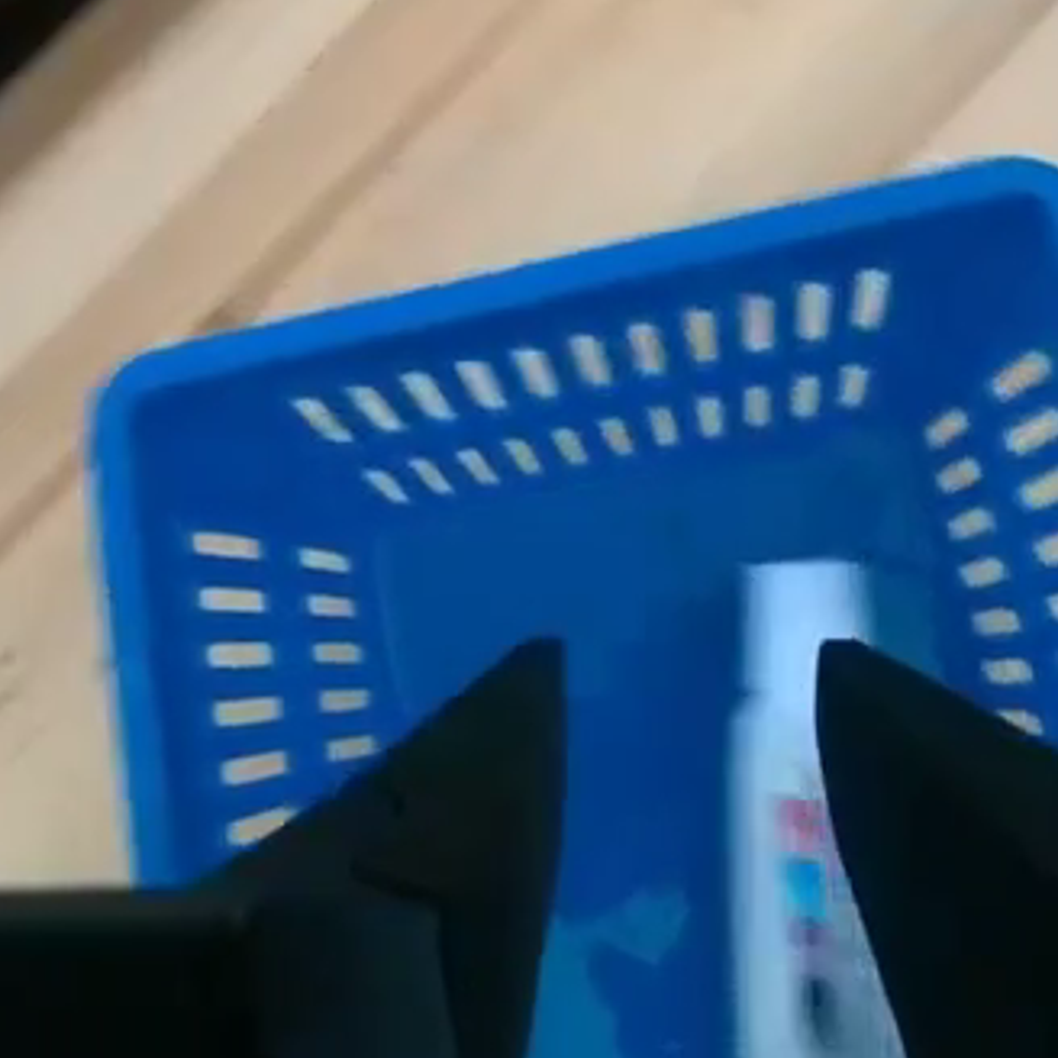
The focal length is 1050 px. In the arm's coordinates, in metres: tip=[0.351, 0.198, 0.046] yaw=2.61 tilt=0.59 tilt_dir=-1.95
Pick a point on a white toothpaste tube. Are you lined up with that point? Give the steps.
White toothpaste tube: pixel (798, 846)
Where the gripper would land: (705, 713)
Offset right in the picture ≈ 0.012 m
Offset up in the picture ≈ -0.018 m
Picture right, in the arm's axes = (cos(yaw), sin(yaw)) = (cos(2.61), sin(2.61)) = (-0.862, 0.507)
Picture up, in the arm's axes = (-sin(yaw), cos(yaw)) = (-0.507, -0.862)
Move = offset right × picture right + offset up × picture up = 0.012 × (-0.862, 0.507) + (-0.018) × (-0.507, -0.862) = (-0.001, 0.022) m
Goal = tip + move = (0.351, 0.198) + (-0.001, 0.022) = (0.350, 0.220) m
Distance to move = √((-0.001)² + 0.022²) = 0.022 m
Lined up (within 0.02 m)? 0.022 ≥ 0.02, so no
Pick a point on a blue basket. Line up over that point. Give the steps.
Blue basket: pixel (256, 614)
Where the gripper would land: (705, 713)
Offset right in the picture ≈ -0.057 m
Offset up in the picture ≈ 0.012 m
Picture right, in the arm's axes = (cos(yaw), sin(yaw)) = (cos(2.61), sin(2.61)) = (-0.862, 0.507)
Picture up, in the arm's axes = (-sin(yaw), cos(yaw)) = (-0.507, -0.862)
Move = offset right × picture right + offset up × picture up = -0.057 × (-0.862, 0.507) + 0.012 × (-0.507, -0.862) = (0.043, -0.039) m
Goal = tip + move = (0.351, 0.198) + (0.043, -0.039) = (0.394, 0.159) m
Distance to move = √(0.043² + (-0.039)²) = 0.058 m
Lined up to begin with (within 0.02 m)? 0.058 ≥ 0.02, so no
